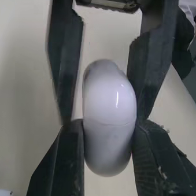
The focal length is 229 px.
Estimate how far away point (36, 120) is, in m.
0.18
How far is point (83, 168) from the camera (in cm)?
7.2
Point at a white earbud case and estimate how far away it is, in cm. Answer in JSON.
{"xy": [106, 118], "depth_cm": 7.5}
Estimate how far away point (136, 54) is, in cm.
10.6
